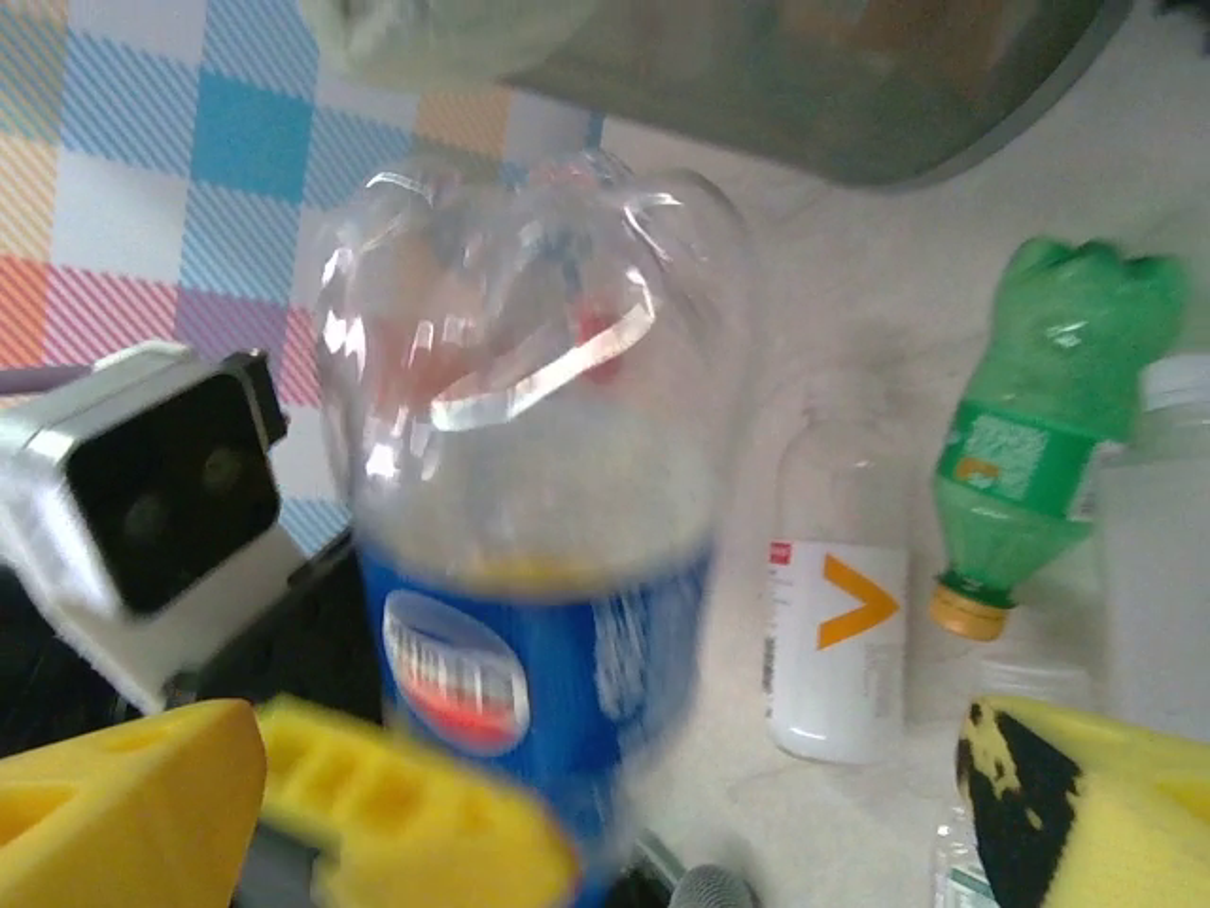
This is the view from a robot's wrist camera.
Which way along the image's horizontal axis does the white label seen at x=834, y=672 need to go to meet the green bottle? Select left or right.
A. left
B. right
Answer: B
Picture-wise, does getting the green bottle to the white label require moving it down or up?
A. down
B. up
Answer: A
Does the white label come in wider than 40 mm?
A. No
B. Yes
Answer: B
